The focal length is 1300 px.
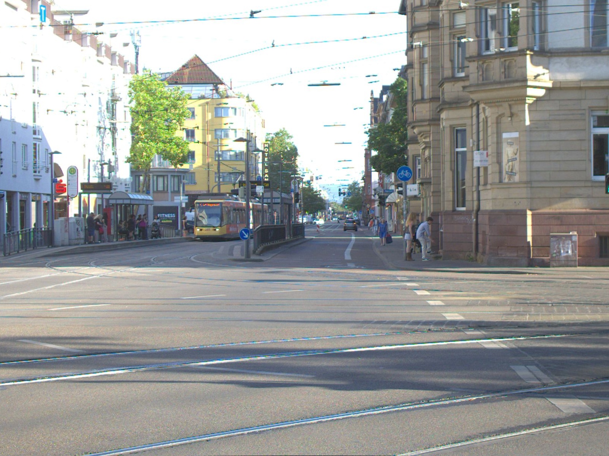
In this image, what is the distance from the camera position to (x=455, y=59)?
4785cm

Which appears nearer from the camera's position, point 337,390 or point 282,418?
point 282,418

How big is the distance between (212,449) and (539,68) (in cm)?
3130

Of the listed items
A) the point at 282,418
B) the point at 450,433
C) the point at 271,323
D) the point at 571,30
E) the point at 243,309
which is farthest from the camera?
the point at 571,30

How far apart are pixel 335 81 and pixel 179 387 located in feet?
183

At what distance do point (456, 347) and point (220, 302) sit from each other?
844 centimetres

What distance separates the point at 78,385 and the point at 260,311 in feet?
29.7

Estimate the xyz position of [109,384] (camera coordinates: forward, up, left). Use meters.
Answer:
(11.82, -1.41, 1.77)

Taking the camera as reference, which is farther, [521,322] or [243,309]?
[243,309]

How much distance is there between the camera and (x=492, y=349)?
1444 cm

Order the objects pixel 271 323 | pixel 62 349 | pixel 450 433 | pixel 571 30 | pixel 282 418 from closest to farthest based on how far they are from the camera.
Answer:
pixel 450 433, pixel 282 418, pixel 62 349, pixel 271 323, pixel 571 30

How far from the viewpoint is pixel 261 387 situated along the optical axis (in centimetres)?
1127

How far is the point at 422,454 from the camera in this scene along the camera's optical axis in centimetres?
824

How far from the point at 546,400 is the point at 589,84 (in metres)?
29.2

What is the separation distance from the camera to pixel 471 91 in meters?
45.7

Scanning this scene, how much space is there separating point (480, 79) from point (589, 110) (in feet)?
24.1

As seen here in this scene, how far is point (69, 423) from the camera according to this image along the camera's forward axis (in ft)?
30.8

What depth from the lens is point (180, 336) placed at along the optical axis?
1617 cm

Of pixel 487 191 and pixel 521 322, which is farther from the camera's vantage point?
pixel 487 191

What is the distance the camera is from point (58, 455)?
8273 mm

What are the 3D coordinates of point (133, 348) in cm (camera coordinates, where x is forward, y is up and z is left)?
(1489, -137, 195)

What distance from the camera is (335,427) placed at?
30.3 ft

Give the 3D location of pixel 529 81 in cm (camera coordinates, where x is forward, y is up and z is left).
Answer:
(3831, 429, -662)
